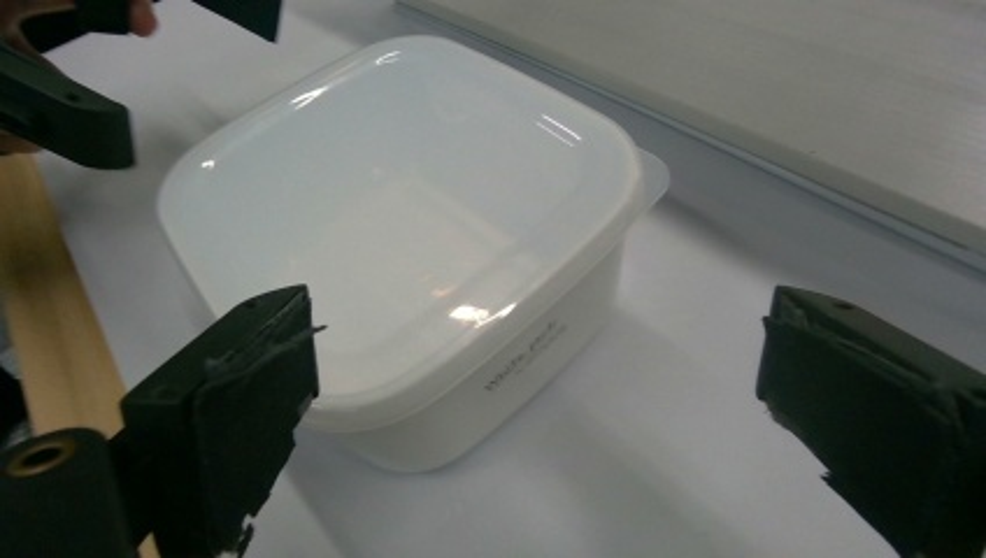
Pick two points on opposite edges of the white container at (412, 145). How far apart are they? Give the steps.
Actual span ≈ 12.8 cm
Edge pixels: (304, 81), (553, 373)
Span in the image = √((553 - 304)² + (373 - 81)²) = 384 px
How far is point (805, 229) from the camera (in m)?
0.19
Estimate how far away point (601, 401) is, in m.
0.16
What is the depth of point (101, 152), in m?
0.14
